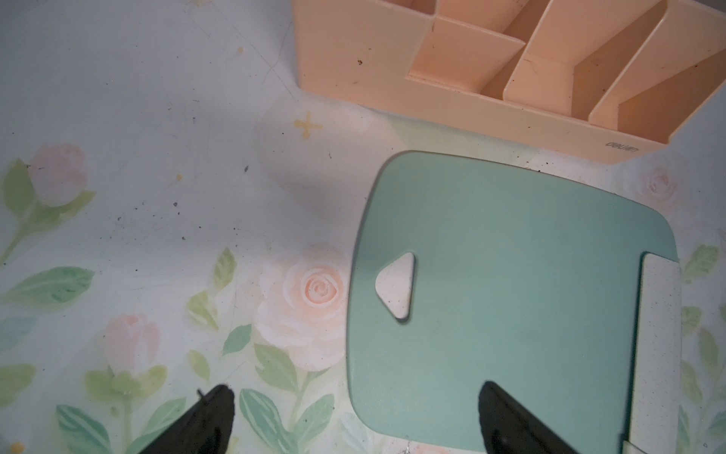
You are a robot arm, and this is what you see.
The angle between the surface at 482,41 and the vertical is 2 degrees.
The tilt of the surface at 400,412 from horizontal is 1 degree.
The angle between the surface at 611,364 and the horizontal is 0 degrees.
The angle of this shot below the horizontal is 79 degrees.
